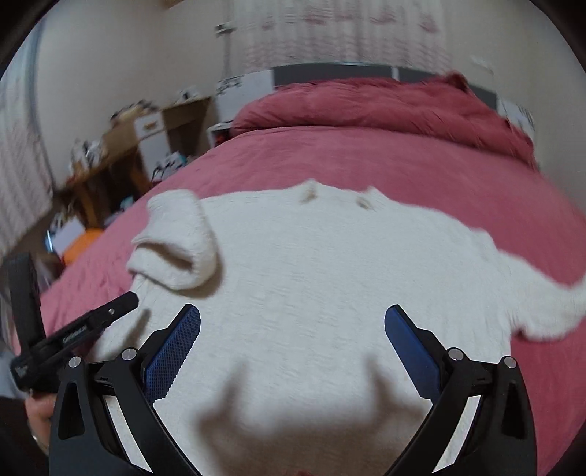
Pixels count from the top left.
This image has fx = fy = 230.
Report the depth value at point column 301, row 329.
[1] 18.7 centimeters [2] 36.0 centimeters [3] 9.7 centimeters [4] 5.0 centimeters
1
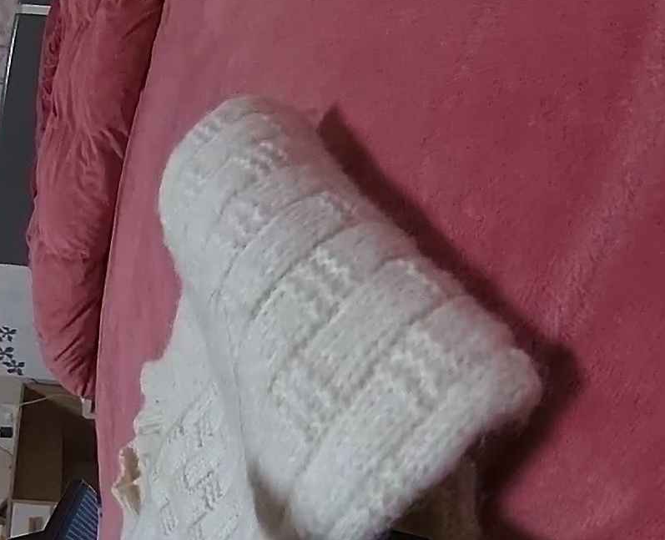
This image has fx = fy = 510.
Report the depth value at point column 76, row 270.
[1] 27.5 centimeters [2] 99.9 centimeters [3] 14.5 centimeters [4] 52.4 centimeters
2
